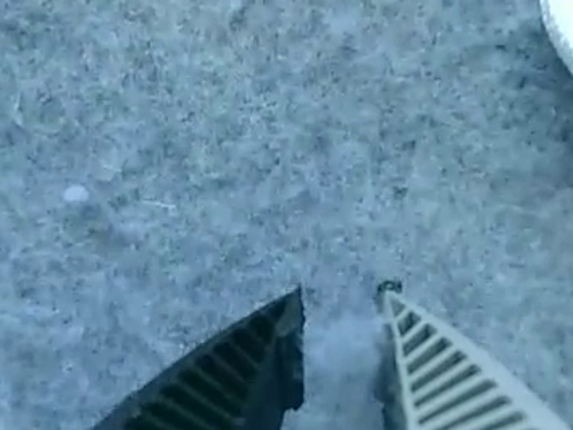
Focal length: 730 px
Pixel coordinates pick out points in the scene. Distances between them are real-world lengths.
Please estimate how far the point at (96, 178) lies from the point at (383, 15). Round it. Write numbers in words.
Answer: Seven centimetres
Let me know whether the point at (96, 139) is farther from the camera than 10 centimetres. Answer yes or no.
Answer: Yes
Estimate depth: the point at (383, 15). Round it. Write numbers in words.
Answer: Fourteen centimetres
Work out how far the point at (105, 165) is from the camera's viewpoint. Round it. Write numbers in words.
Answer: Fifteen centimetres
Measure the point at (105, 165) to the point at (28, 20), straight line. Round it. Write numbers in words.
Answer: Four centimetres
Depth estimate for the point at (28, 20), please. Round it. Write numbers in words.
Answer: Sixteen centimetres
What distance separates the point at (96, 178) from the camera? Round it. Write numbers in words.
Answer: Fifteen centimetres
